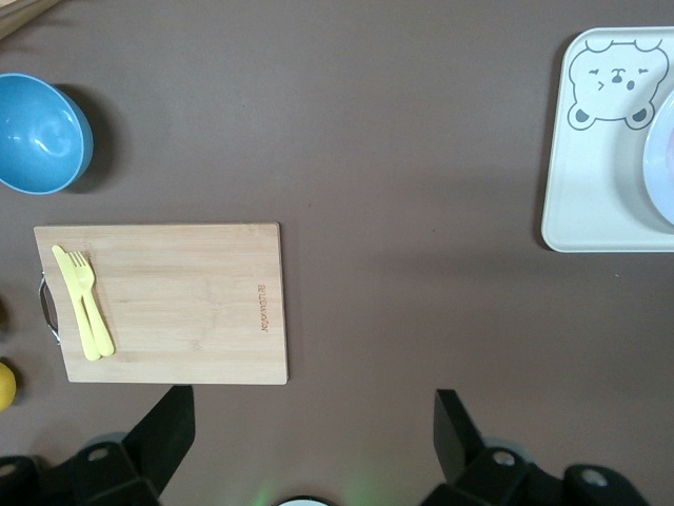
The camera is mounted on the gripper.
To pick up the wooden cutting board at (178, 300), how wide is it across?
Options: 32.6 centimetres | 52.9 centimetres | 85.6 centimetres
32.6 centimetres

Estimate depth: the tray at (591, 178).
Options: 51.8 centimetres | 32.3 centimetres
51.8 centimetres

how far apart the tray at (591, 178) and the wooden cutting board at (178, 300)
Options: 91.0 centimetres | 35.9 centimetres | 57.2 centimetres
57.2 centimetres

